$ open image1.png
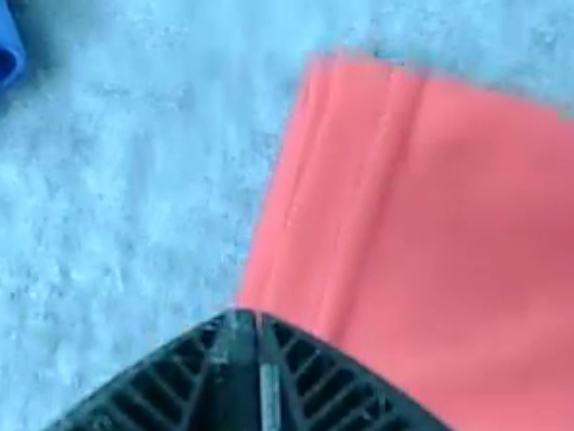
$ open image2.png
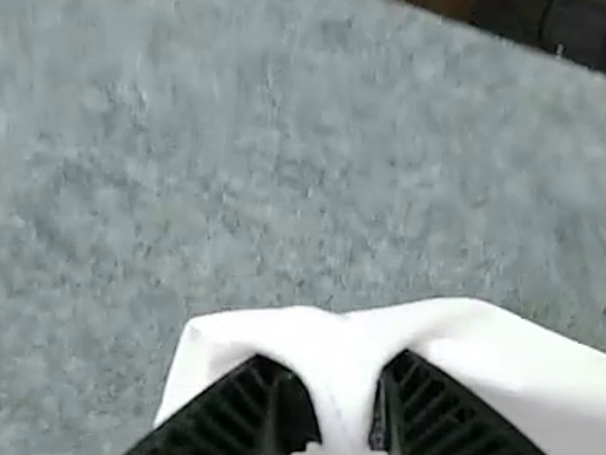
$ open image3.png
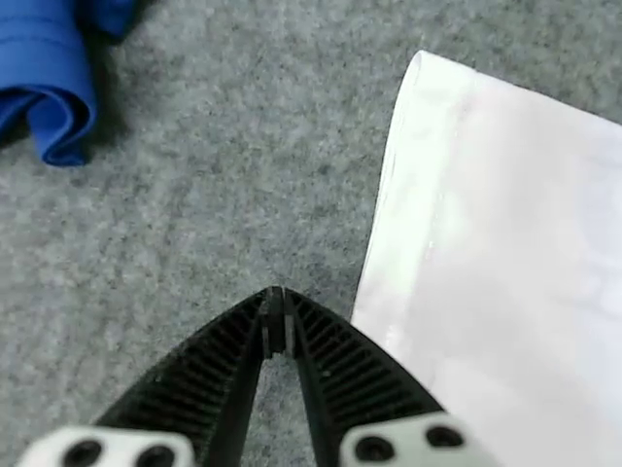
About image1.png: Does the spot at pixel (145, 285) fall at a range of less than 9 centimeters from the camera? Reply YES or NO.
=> NO
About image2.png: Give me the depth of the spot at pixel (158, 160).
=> ~22.9 centimeters
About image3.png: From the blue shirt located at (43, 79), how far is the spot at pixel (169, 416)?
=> ~11.8 centimeters
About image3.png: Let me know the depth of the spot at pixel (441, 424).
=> ~7.9 centimeters
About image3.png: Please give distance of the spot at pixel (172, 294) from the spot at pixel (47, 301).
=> ~4.5 centimeters
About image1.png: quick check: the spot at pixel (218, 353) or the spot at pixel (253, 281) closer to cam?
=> The spot at pixel (218, 353)
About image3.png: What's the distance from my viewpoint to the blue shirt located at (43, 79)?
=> ~14.4 centimeters
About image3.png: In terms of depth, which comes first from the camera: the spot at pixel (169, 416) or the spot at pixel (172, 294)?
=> The spot at pixel (169, 416)
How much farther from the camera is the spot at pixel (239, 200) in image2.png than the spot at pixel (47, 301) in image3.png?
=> 6.1 centimeters
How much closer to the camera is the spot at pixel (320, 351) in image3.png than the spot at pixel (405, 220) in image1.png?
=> 9.5 centimeters
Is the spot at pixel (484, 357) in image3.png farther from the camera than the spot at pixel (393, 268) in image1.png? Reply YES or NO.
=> NO
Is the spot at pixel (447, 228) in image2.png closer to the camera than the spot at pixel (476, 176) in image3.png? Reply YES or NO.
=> NO
